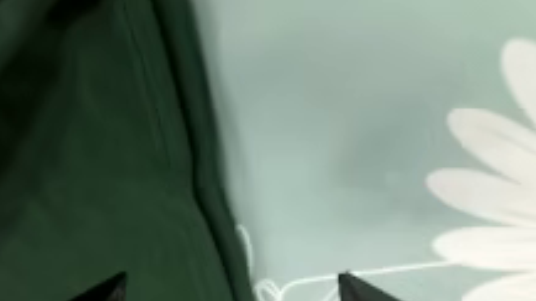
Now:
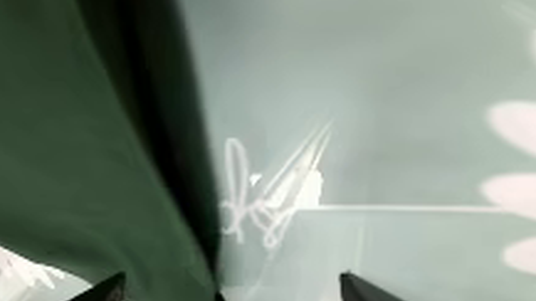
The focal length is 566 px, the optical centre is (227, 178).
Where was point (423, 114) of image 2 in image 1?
[386, 181]
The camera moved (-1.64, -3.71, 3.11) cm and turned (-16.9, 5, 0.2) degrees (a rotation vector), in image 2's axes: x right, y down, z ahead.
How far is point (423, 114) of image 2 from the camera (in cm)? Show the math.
In image 1: (386, 181)
Lens distortion: small
Corrected for the turn = (386, 181) rotated by (16.9, -5, -0.2) degrees = (339, 10)
Shift in y = 10 - 114 = -104 px
Pixels from centre = 10 - 178 = -168 px
Depth = (focal length * move down - pixels from centre * move ahead) / shift = (566 * (-3.71) - (-168) * 3.11) / (-104) = (-2099.86 - (-522.48)) / (-104) = -1577.38 / (-104) = 15.2 cm
